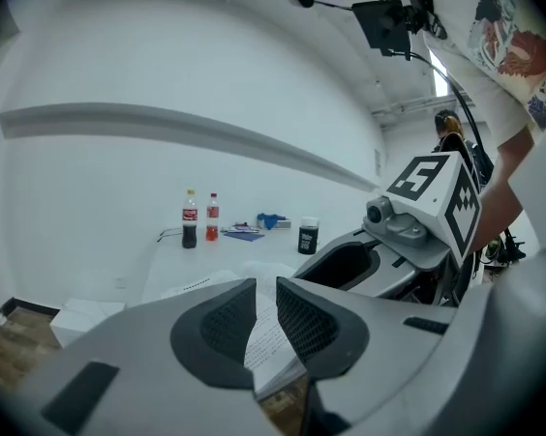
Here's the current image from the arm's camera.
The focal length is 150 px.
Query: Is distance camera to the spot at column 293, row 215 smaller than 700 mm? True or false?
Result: False.
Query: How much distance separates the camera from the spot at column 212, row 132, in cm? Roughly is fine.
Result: I'd say 92 cm.
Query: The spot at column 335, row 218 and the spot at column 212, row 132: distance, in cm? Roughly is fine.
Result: 175 cm
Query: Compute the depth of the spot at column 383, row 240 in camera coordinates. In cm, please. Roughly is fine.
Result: Roughly 12 cm from the viewpoint.
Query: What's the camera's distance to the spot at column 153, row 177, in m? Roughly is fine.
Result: Its depth is about 0.75 m.
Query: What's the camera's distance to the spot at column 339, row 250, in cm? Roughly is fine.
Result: Close to 16 cm.
